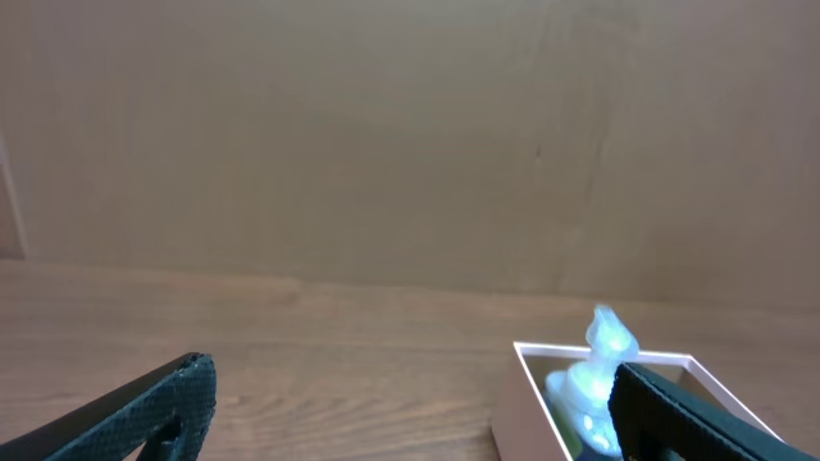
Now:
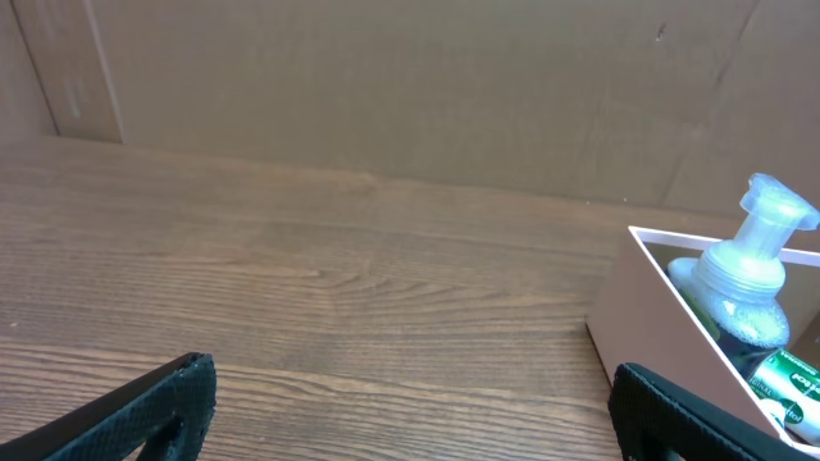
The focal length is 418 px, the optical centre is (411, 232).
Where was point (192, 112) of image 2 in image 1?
[109, 227]
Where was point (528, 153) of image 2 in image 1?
[439, 254]
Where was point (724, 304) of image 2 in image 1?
[584, 418]
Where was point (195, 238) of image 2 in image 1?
[108, 371]
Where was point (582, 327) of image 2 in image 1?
[486, 431]
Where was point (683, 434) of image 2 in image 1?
on the gripper
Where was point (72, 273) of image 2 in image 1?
out of view
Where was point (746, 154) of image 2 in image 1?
[618, 247]
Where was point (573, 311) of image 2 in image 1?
[479, 415]
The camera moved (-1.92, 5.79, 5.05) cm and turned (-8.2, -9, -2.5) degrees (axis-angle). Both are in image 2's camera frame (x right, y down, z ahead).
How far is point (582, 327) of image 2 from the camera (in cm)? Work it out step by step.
In image 1: (486, 431)
Lens distortion: small
Without the rotation = (486, 431) rotated by (8.2, 9, 2.5) degrees = (543, 372)
Shift in y = 372 - 327 = 45 px
Pixels from centre = 372 - 232 = 140 px
Depth = (focal length * move down - pixels from centre * move ahead) / shift = (418 * 5.79 - 140 * 5.05) / 45 = (2420.22 - 707) / 45 = 1713.22 / 45 = 38.1 cm
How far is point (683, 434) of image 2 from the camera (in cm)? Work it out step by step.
In image 1: it moves with the camera, so can't triangulate
Estimated depth: about 7.0 cm
